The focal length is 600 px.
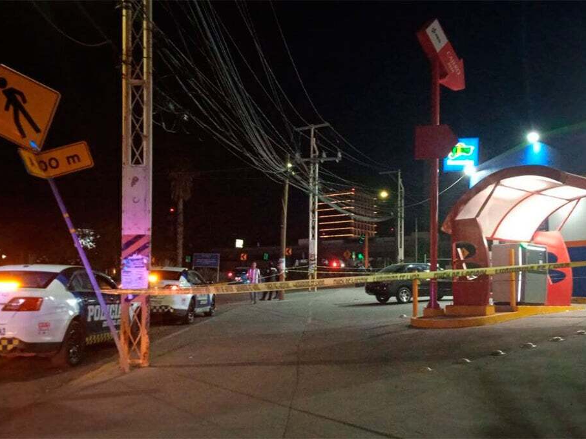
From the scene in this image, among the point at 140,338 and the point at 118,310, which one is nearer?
the point at 140,338

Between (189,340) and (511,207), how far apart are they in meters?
7.92

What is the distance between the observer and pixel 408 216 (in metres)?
60.4

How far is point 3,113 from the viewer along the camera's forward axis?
25.2 ft

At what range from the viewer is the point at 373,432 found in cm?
549

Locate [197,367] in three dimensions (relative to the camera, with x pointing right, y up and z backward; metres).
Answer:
(-1.39, -2.16, -8.71)

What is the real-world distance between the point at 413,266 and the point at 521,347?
46.5 feet

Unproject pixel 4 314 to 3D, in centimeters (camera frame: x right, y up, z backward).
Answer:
(-399, -131, -835)

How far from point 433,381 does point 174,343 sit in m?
5.99

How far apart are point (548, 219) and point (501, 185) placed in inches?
265

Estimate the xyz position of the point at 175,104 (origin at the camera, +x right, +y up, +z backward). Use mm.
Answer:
(-2882, 2828, -14704)

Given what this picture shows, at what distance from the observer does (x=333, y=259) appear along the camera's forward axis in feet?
208

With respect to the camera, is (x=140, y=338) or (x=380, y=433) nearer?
(x=380, y=433)

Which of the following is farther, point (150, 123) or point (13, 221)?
point (13, 221)

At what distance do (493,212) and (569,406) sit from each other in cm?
854

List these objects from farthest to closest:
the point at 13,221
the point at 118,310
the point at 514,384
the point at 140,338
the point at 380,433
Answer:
the point at 13,221, the point at 118,310, the point at 140,338, the point at 514,384, the point at 380,433

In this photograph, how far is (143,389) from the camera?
7.41 m

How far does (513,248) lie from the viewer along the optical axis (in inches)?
532

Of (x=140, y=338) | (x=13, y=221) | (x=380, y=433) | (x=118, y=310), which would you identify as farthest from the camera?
(x=13, y=221)

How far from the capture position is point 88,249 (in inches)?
1796

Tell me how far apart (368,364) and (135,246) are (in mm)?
3830

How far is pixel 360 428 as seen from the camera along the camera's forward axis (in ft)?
18.5

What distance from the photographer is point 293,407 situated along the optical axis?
21.2 ft
